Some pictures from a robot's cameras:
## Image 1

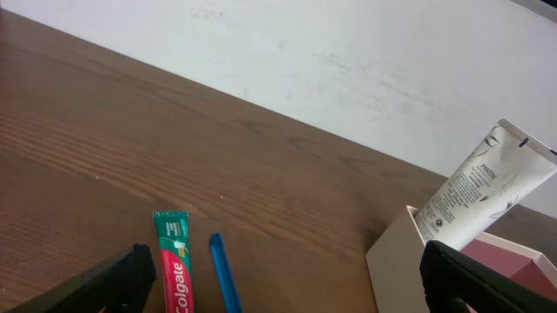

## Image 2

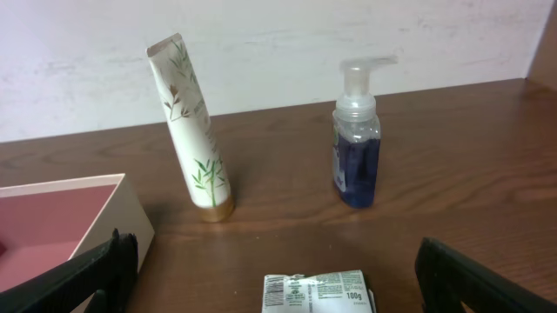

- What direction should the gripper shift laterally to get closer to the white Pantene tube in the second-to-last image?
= right
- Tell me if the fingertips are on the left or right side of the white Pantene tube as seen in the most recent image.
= right
